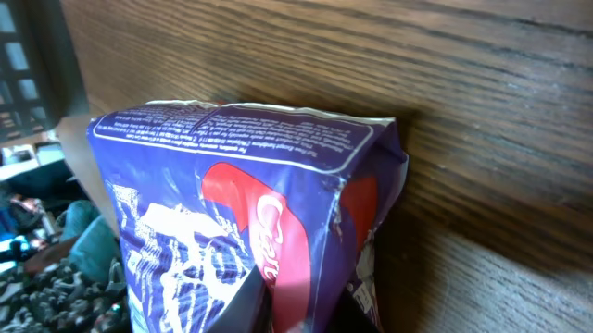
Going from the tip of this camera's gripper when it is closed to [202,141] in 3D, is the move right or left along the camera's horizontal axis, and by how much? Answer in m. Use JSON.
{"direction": "left", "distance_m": 0.028}

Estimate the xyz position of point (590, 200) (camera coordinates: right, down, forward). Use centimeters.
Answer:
(6.9, 0.8, 6.9)

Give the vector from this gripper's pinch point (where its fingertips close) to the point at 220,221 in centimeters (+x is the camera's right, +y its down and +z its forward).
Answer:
(-2.3, -1.7, 0.1)

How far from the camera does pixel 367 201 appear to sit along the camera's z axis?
7.8 cm

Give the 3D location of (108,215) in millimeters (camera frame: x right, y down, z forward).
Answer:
(-312, 84, 503)

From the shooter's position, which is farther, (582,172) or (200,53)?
(200,53)

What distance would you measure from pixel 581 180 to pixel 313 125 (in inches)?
2.58

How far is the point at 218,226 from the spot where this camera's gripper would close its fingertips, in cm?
2.9

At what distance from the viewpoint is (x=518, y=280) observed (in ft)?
0.279

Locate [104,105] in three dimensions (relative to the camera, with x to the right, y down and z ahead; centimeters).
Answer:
(-20.9, -6.5, 32.8)

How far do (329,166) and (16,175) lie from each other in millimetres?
3540

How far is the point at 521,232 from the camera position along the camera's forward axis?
8.1cm

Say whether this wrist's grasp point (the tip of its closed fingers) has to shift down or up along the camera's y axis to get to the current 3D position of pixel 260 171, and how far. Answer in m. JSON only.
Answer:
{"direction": "up", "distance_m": 0.033}

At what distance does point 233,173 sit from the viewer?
0.275 ft

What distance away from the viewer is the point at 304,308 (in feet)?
0.231

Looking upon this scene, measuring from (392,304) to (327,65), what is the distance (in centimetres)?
9.7

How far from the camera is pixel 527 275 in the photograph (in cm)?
8.3

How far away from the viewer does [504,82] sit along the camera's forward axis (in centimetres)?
7.5

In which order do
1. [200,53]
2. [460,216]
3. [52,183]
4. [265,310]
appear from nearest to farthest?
[265,310]
[460,216]
[200,53]
[52,183]

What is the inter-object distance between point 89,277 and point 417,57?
2003mm

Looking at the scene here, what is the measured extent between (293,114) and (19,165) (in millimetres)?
3638

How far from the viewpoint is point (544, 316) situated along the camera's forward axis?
3.27 inches

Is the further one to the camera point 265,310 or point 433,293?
point 433,293

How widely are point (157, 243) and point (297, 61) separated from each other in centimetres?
9.5

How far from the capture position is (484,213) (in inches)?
3.38

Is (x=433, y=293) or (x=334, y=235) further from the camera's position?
(x=433, y=293)

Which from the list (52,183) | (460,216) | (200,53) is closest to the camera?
(460,216)
